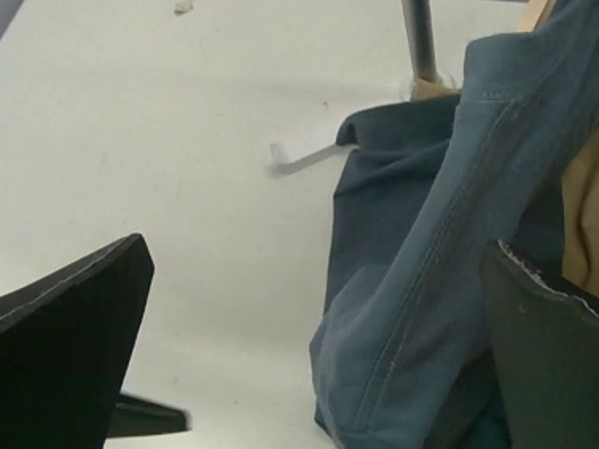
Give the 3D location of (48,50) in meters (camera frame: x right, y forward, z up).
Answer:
(-0.343, 0.860, 0.240)

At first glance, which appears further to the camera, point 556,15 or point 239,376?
point 239,376

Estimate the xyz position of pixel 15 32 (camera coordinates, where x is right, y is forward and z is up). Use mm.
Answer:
(-404, 893, 274)

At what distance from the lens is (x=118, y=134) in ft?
2.514

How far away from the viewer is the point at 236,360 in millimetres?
614

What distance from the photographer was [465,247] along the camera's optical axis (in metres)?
0.249

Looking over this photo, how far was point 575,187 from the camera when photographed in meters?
0.554

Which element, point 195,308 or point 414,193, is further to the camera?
point 195,308

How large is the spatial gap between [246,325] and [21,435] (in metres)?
0.533

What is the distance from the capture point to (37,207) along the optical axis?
0.755m

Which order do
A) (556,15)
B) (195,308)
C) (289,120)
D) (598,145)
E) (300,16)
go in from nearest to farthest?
1. (556,15)
2. (598,145)
3. (195,308)
4. (289,120)
5. (300,16)

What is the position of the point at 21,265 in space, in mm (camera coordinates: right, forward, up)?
(-314, 729, -45)

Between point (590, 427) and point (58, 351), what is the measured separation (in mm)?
83

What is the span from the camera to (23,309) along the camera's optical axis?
10.0 centimetres

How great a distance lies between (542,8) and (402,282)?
11.9 cm

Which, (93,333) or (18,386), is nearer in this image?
(18,386)

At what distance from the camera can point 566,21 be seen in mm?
233

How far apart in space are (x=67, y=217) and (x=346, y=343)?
0.569m

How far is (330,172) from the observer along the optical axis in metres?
0.665

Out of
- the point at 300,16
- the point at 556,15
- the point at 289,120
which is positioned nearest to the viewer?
the point at 556,15

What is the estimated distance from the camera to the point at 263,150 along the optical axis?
0.700 metres

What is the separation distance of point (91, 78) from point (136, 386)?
0.408 meters
